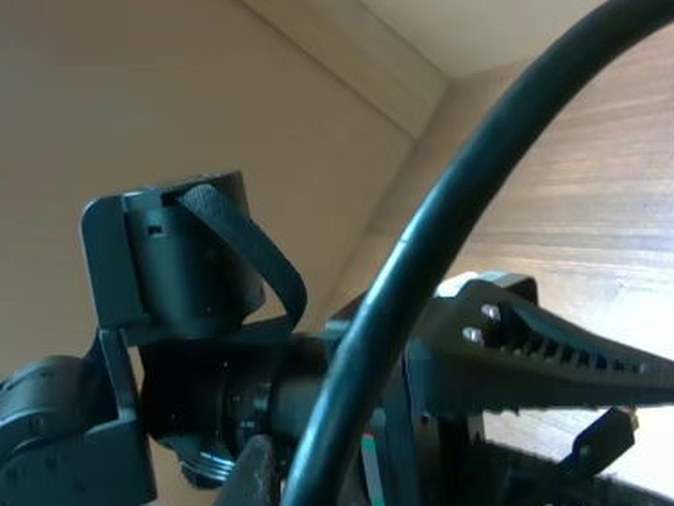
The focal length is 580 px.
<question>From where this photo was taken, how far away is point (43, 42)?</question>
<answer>The depth is 0.699 m.</answer>
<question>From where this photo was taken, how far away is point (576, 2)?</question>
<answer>The depth is 0.630 m.</answer>
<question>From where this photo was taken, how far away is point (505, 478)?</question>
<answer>The depth is 0.208 m.</answer>
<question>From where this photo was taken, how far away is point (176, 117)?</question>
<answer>The depth is 0.770 m.</answer>
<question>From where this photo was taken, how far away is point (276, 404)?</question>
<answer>The depth is 0.211 m.</answer>
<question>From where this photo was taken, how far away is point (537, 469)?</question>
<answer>The depth is 0.210 m.</answer>
